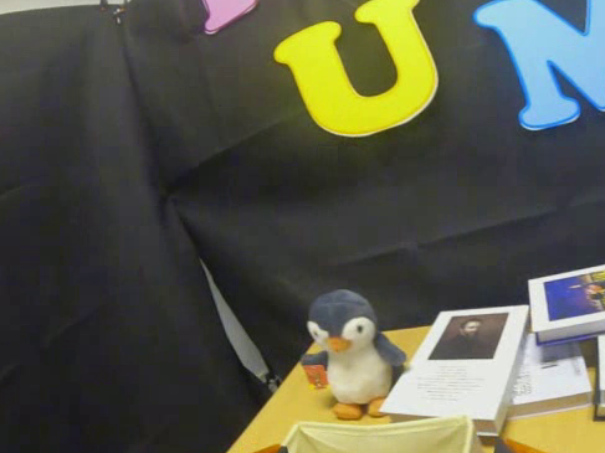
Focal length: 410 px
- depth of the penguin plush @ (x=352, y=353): 56 cm
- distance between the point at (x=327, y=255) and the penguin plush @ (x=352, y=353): 42 cm
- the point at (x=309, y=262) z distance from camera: 99 cm
